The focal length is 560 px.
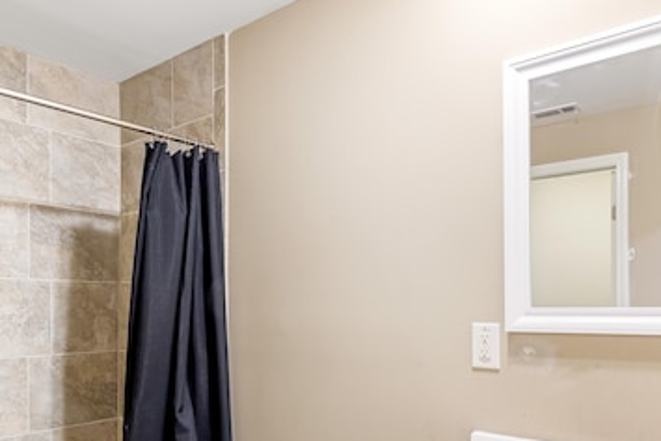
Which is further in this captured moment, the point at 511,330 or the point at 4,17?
the point at 4,17

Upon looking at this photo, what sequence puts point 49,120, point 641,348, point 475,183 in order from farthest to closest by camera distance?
point 49,120 → point 475,183 → point 641,348

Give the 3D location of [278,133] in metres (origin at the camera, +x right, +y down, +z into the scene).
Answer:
(-0.20, -0.32, 2.12)

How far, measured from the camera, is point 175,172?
2135 mm

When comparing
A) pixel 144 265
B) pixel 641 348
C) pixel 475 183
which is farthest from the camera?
pixel 144 265

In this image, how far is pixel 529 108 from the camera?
1541 millimetres

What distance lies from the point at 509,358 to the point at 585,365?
0.62ft

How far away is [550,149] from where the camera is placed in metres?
1.51

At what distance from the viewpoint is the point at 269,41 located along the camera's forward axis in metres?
2.20

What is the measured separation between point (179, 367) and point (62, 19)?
1415 millimetres

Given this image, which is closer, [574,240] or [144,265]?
[574,240]

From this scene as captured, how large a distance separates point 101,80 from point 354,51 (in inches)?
58.3

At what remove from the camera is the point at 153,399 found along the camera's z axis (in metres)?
1.92

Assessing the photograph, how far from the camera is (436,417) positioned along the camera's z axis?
63.0 inches

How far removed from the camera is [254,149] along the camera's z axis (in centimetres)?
219

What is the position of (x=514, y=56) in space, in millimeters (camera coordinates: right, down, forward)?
(496, -433, 1588)

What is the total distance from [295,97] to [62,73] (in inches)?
49.8

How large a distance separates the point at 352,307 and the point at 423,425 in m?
0.44

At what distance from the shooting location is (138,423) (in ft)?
6.18

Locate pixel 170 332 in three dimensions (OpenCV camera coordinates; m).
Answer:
(-0.59, 0.41, 1.99)

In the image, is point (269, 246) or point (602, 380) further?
point (269, 246)

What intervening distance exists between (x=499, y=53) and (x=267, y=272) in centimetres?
107

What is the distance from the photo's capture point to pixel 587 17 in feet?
4.91
